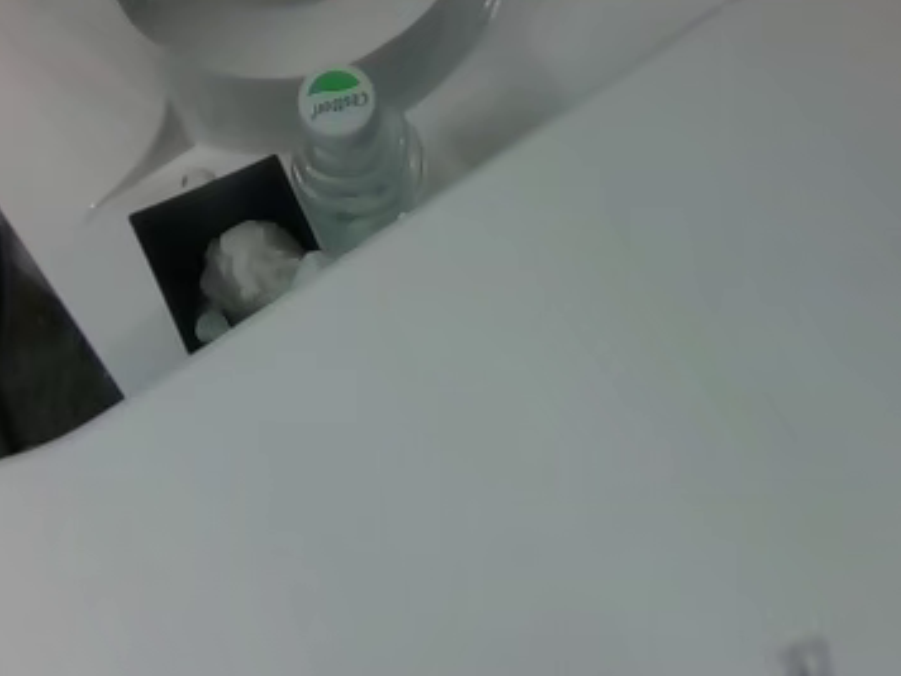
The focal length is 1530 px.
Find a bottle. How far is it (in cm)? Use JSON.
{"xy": [358, 160], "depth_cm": 60.7}
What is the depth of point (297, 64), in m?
0.663
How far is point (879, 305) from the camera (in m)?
0.253
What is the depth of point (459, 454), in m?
0.248
